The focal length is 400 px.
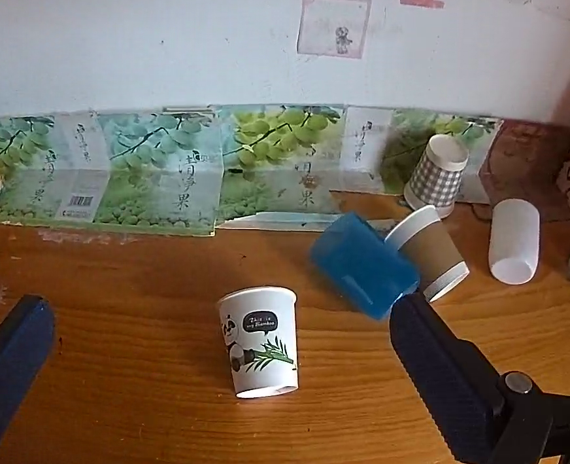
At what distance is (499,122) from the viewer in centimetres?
45.7

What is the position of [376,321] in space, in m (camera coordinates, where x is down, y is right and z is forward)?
(0.092, 0.095, 0.398)

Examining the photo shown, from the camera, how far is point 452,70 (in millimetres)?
412

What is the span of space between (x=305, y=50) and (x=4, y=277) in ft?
1.425

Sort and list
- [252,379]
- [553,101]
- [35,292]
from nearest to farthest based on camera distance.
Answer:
1. [252,379]
2. [35,292]
3. [553,101]

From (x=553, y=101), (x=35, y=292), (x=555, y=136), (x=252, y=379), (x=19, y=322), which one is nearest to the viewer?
(x=19, y=322)

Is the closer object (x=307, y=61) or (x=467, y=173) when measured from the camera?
(x=307, y=61)

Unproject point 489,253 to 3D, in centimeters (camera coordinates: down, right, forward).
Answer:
(3.1, 23.9, 42.5)

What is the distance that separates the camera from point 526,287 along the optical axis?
0.425 meters

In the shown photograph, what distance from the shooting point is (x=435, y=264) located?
383 millimetres

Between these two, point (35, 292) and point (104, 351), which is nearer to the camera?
point (104, 351)

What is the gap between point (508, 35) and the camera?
373mm

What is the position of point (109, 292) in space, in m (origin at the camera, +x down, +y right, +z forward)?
(0.068, -0.184, 0.398)

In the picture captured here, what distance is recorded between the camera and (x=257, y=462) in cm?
30.7

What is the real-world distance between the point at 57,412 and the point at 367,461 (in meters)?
0.285

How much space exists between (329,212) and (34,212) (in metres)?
0.381

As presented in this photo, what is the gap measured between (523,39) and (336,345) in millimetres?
400

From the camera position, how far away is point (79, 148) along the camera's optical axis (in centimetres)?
48.2

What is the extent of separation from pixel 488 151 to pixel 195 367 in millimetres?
456

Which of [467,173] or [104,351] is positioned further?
[467,173]

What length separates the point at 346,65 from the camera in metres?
0.409

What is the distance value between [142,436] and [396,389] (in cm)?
23.3

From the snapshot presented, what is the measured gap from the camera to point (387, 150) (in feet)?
1.651
